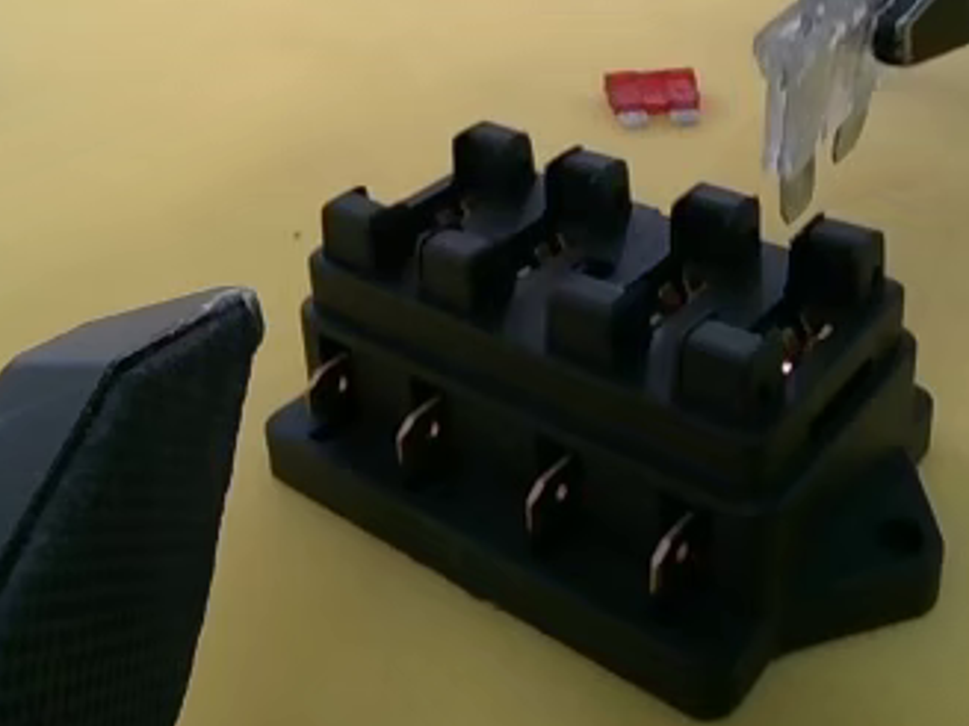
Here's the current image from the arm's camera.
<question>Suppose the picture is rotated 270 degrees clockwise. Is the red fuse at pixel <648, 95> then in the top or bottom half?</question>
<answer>top</answer>
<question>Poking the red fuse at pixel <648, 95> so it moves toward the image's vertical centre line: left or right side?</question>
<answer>right</answer>
